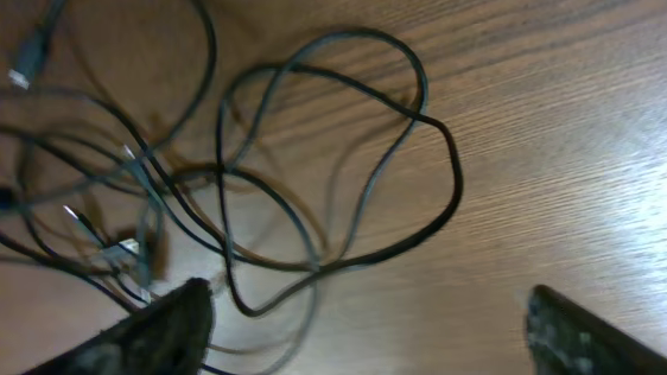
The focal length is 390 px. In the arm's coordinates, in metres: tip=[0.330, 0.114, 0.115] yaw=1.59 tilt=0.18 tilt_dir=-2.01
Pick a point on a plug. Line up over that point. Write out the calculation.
Plug: pixel (35, 49)
Spot straight below the gripper: (411, 147)
Error right in the picture ≈ -0.225 m
Error up in the picture ≈ 0.049 m
Picture right, in the arm's axes = (cos(yaw), sin(yaw)) = (cos(1.59), sin(1.59)) = (-0.019, 1.000)
Picture up, in the arm's axes = (-sin(yaw), cos(yaw)) = (-1.000, -0.019)
Move = error right × picture right + error up × picture up = -0.225 × (-0.019, 1.000) + 0.049 × (-1.000, -0.019) = (-0.045, -0.226) m
Goal = tip + move = (0.330, 0.114) + (-0.045, -0.226) = (0.285, -0.112) m
Distance to move = √((-0.045)² + (-0.226)²) = 0.230 m
Lined up already (within 0.02 m)? 0.230 ≥ 0.02, so no
